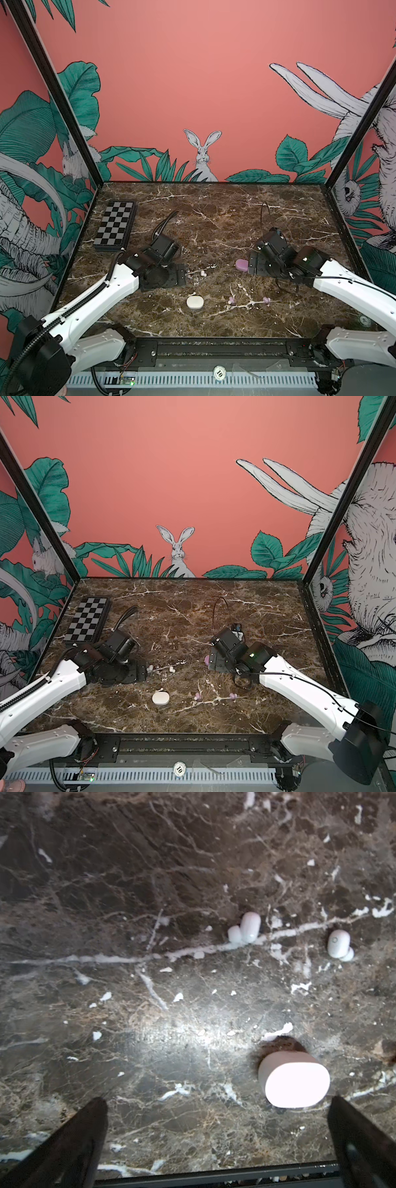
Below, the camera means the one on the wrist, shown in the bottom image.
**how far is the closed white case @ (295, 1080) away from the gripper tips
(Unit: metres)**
0.120 m

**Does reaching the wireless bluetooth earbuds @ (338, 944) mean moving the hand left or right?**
right

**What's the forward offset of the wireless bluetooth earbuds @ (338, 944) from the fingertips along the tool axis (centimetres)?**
11.4 cm

